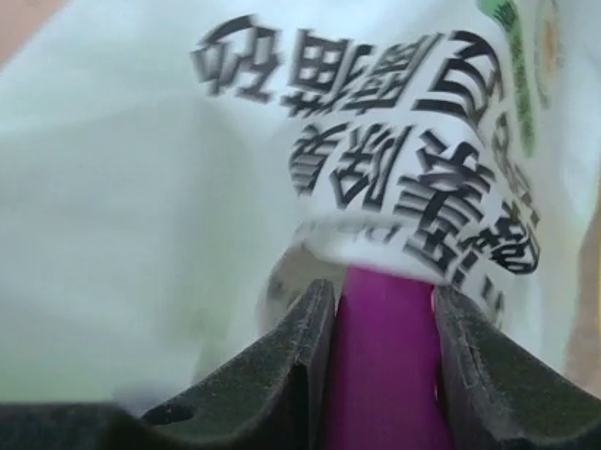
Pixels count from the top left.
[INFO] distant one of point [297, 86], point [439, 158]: Point [297, 86]
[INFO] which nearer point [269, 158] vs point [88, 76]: Point [269, 158]
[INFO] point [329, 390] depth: 11.2 centimeters
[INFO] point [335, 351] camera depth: 11.9 centimeters
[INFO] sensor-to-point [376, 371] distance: 11.1 centimeters
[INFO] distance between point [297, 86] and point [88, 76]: 7.5 centimeters
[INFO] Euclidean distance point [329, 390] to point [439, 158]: 6.3 centimeters
